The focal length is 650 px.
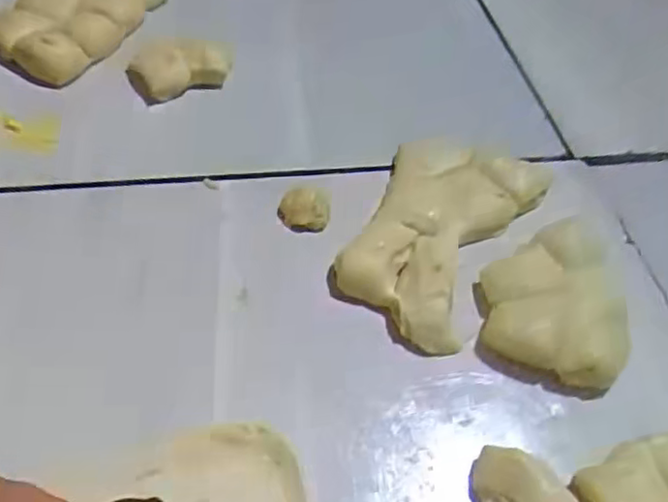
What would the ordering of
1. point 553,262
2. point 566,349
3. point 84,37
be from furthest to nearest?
1. point 84,37
2. point 553,262
3. point 566,349

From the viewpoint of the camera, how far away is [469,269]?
0.430 meters

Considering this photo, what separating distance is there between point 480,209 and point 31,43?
1.179ft

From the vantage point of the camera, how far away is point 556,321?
38.5cm

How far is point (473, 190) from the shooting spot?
1.477 feet

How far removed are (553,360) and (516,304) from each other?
0.128 feet

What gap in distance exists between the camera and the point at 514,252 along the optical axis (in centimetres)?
43.4

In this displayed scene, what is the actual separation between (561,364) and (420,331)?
82mm

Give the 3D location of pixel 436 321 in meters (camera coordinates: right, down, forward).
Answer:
(0.060, 0.041, 0.383)

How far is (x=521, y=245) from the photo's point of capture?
1.430 feet

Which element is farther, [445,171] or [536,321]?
[445,171]

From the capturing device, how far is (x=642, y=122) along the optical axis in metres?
0.624

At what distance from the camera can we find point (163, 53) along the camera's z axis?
50.0cm

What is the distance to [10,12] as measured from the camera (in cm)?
49.0

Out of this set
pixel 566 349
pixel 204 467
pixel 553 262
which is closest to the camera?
pixel 204 467

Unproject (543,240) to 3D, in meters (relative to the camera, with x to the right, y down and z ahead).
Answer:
(0.140, -0.007, 0.434)

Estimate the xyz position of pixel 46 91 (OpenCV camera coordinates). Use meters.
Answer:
(-0.221, -0.123, 0.499)

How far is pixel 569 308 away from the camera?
0.390 meters

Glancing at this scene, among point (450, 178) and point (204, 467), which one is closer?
point (204, 467)

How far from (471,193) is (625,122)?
269 millimetres

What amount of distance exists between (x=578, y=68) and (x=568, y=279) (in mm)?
272

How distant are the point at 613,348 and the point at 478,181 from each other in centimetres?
14.6
